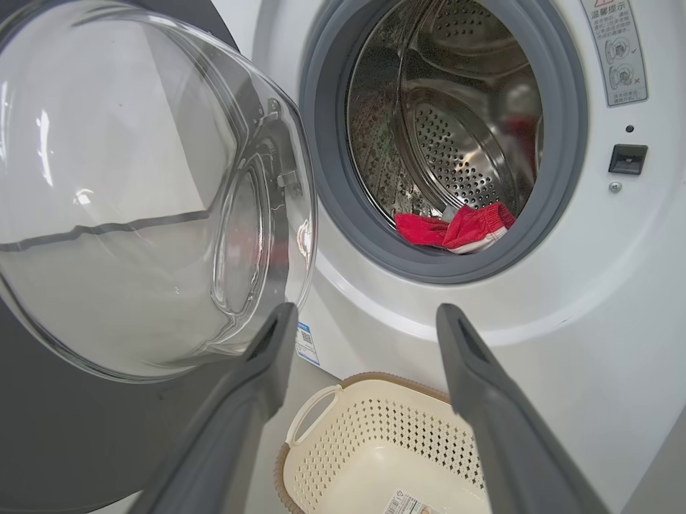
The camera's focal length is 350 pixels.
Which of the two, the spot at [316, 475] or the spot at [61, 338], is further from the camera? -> The spot at [316, 475].
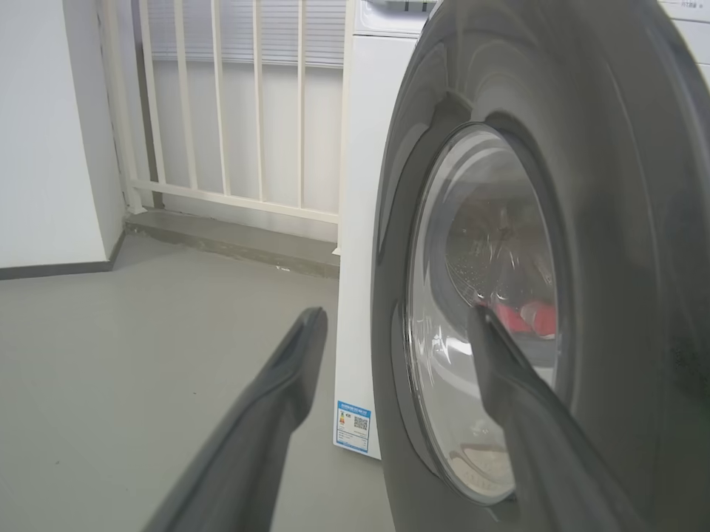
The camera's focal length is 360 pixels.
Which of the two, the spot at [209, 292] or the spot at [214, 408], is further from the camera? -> The spot at [209, 292].
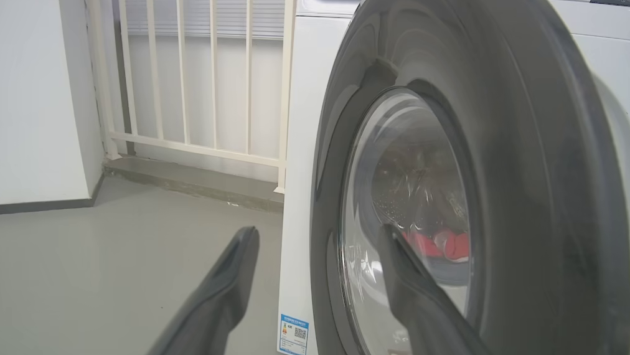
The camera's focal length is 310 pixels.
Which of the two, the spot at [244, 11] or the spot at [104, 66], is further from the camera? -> The spot at [104, 66].
